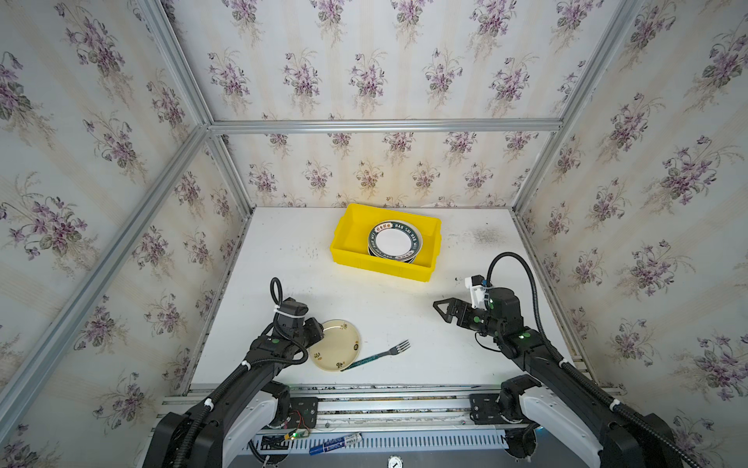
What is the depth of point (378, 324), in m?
0.90
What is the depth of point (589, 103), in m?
0.91
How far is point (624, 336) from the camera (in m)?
0.78
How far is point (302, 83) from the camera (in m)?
0.93
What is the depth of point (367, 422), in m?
0.73
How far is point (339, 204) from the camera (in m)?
1.26
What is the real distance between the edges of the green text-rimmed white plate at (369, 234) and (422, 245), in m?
0.20
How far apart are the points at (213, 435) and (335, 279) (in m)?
0.64
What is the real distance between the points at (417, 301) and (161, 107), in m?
0.94
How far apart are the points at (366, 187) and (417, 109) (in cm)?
37.4
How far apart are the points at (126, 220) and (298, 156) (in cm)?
61.2
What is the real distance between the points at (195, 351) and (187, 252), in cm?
31.1
